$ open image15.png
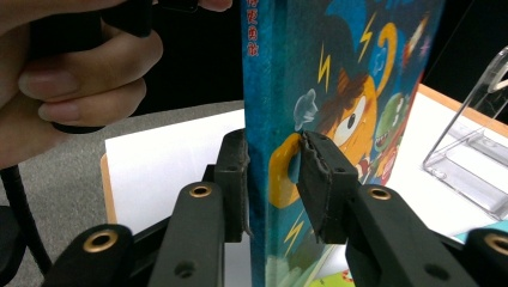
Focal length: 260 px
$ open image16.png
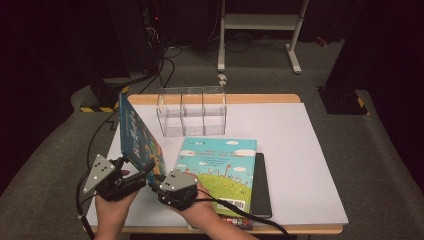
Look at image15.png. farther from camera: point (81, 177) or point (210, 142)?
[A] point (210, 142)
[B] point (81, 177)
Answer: B
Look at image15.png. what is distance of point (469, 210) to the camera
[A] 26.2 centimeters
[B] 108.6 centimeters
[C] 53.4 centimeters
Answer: A
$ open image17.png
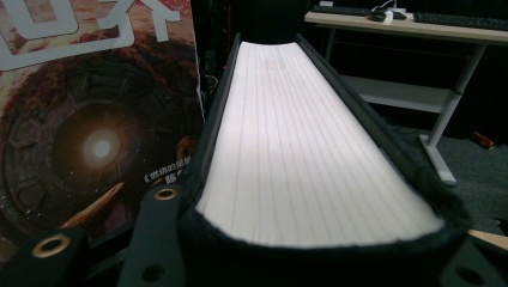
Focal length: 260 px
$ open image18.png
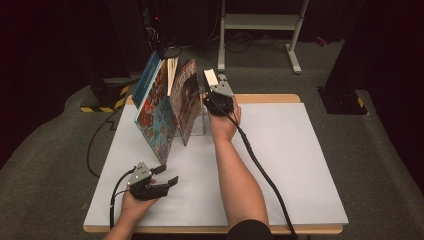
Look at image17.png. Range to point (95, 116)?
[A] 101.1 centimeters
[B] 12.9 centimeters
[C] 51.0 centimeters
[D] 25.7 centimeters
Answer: B
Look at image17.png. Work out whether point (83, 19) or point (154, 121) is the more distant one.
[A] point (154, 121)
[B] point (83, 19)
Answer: A
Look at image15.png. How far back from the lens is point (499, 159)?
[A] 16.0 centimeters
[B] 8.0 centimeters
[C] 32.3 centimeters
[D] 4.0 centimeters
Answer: C
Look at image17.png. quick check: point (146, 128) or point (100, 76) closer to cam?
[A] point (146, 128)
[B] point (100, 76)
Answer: B
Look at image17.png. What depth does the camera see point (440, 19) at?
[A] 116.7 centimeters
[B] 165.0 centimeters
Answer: A
